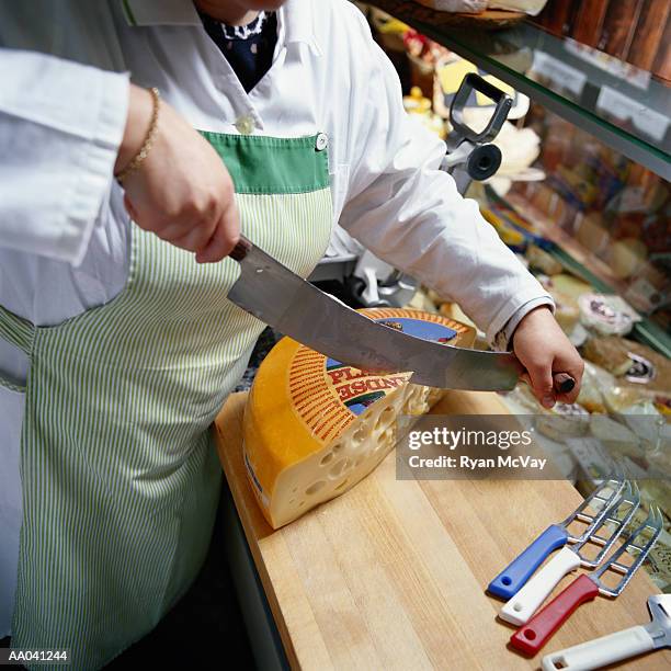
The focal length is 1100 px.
Find the depth of the cheese slicer seen at (362, 331).
1.2 meters
Find the depth of the lab coat sleeve seen at (422, 204).
1.3 meters
Find the depth of the price tag seen at (633, 113).
1.3 meters
Find the depth of the wedge of cheese seen at (329, 418).
1.2 meters
